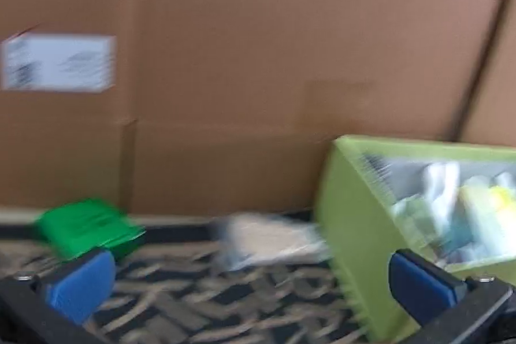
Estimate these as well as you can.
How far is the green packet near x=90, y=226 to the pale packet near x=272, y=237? 0.154 meters.
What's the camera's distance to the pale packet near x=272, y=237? 0.369 meters.
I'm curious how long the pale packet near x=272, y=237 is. 0.092 meters.
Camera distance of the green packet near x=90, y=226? 0.316 meters.
